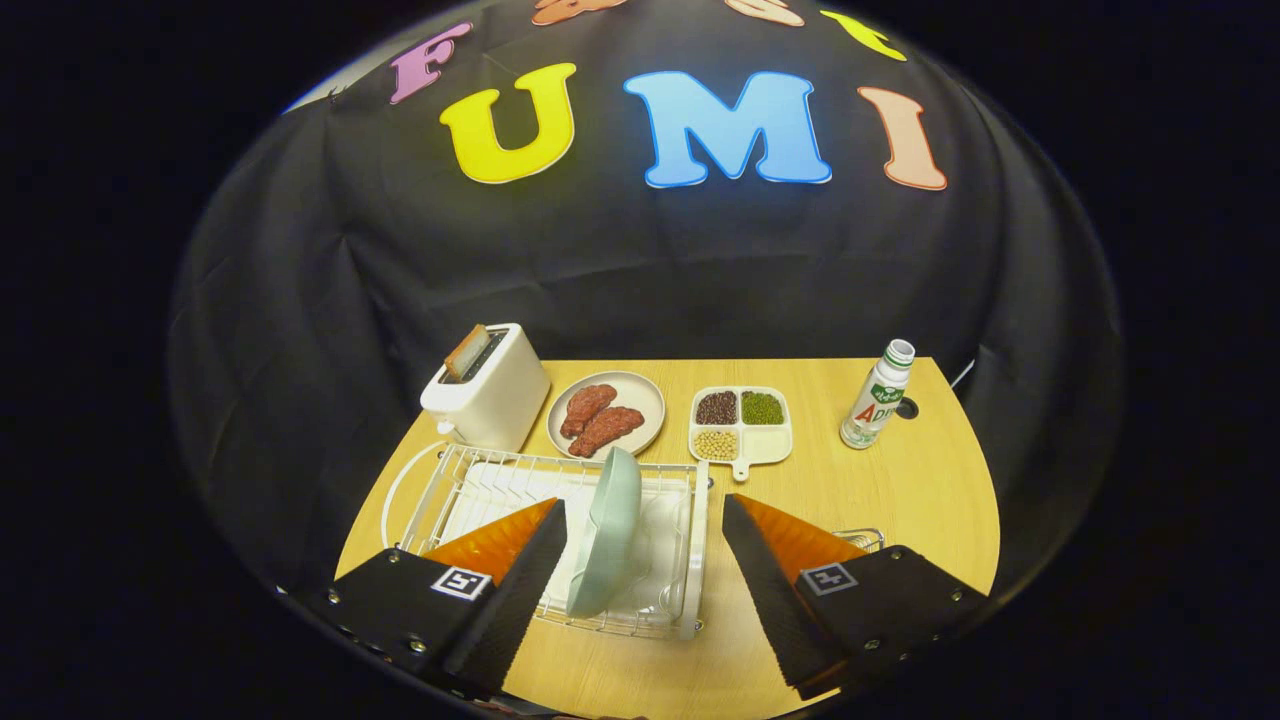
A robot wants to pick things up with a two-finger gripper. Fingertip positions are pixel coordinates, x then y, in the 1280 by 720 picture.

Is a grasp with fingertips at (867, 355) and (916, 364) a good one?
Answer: Yes

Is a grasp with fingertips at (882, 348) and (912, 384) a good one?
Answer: Yes

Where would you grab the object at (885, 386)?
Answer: [[872, 358], [915, 378]]

